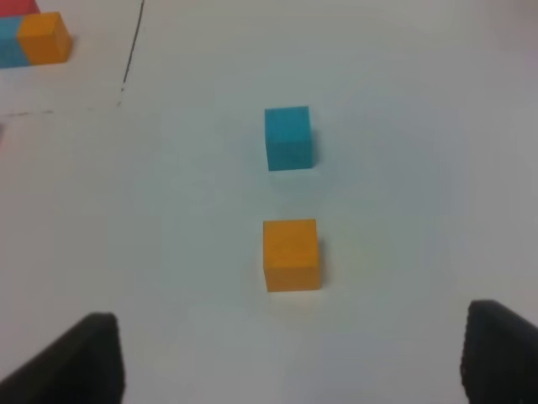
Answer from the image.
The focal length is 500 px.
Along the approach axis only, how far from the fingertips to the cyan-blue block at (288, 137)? About 12.7 inches.
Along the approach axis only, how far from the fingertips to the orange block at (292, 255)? About 8.8 inches.
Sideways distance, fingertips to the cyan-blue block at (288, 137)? 0.6 inches to the right.
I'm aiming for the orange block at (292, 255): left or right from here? Right.
